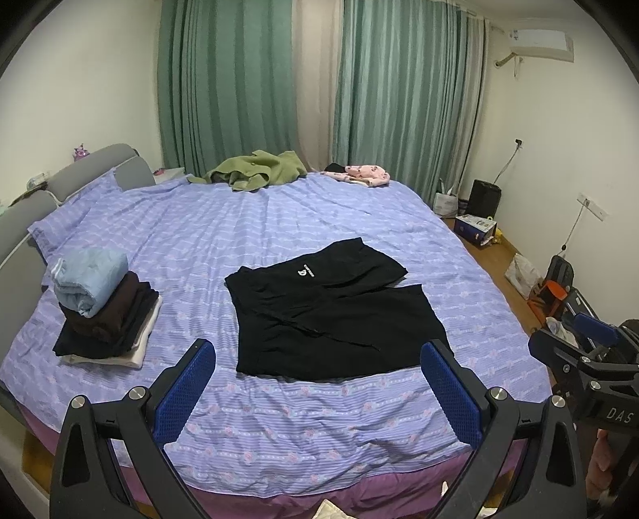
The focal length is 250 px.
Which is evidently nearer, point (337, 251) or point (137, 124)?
point (337, 251)

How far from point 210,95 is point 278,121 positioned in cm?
74.5

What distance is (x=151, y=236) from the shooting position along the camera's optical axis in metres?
0.890

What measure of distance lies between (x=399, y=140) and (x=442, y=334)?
7.275ft

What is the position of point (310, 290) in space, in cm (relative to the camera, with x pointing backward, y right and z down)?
(-67.3, -2.4, 8.5)

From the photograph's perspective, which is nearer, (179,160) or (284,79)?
(284,79)

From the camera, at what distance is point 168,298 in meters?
0.634

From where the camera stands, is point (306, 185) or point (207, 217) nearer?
point (207, 217)

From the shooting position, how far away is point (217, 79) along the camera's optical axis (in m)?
1.717

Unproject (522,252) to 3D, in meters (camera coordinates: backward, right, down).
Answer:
(-1.894, 2.044, -0.099)

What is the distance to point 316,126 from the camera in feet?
6.887

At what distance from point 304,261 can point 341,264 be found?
11.6cm

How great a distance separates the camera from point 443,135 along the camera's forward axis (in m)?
2.138

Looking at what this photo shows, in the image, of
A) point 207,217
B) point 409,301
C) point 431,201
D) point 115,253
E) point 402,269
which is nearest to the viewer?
point 115,253

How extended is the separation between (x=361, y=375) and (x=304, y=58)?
235.4cm

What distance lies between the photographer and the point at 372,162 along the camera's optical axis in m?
2.298

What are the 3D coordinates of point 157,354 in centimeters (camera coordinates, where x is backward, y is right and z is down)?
(-49.1, -40.6, 23.1)

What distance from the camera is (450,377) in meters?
0.078

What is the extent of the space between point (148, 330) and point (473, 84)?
127.01 inches

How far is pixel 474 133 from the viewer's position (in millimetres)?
2102

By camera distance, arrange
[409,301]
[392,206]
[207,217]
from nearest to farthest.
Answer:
1. [409,301]
2. [207,217]
3. [392,206]

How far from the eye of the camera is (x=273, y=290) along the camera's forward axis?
663 mm

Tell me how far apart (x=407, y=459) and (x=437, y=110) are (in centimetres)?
269.7
